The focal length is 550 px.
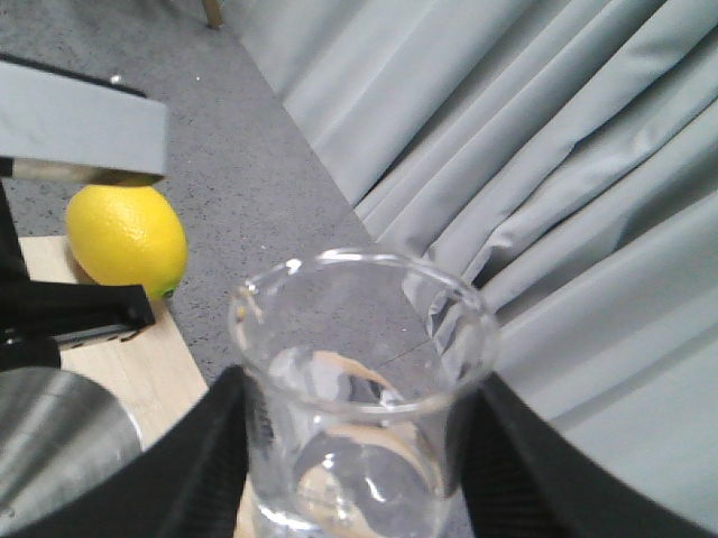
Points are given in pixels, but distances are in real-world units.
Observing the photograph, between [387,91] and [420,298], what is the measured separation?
589mm

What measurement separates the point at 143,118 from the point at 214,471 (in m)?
0.105

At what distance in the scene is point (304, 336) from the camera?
11.7 cm

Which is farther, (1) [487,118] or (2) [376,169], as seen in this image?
(2) [376,169]

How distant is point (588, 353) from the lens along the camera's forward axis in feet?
1.915

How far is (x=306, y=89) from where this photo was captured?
0.750m

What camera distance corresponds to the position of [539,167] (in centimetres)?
55.2

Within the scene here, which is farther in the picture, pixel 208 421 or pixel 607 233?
pixel 607 233

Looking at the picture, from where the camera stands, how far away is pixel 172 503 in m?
0.068

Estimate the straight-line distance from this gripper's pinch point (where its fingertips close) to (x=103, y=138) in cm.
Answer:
9.5

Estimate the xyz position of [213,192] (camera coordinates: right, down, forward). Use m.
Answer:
(-0.146, -0.063, 0.537)

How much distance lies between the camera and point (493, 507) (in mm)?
94

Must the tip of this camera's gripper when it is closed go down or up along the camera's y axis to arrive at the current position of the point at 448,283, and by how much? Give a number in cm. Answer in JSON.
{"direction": "up", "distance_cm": 2.7}

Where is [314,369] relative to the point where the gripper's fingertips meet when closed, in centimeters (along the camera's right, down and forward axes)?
(-1.1, -0.7, 0.3)

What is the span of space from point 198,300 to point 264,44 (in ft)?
1.564

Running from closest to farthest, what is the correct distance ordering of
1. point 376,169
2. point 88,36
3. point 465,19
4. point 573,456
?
point 573,456 < point 88,36 < point 465,19 < point 376,169

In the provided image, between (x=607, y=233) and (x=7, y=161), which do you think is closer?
(x=7, y=161)

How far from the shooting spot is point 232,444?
9.4cm

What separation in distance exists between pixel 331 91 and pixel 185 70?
0.185 metres

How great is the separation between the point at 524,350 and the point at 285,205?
0.304 m

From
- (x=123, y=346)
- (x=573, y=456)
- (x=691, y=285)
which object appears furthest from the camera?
(x=691, y=285)

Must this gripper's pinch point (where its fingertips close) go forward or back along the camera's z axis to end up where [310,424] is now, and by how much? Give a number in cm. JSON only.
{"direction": "back", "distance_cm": 2.7}

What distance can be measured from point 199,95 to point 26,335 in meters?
0.518

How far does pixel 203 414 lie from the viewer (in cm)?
9.1

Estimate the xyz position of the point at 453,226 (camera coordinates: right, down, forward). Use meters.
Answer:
(0.105, -0.035, 0.637)

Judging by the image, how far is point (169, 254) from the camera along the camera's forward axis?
345 millimetres

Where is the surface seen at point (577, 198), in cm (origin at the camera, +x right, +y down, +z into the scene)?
(20.7, -5.6, 53.5)
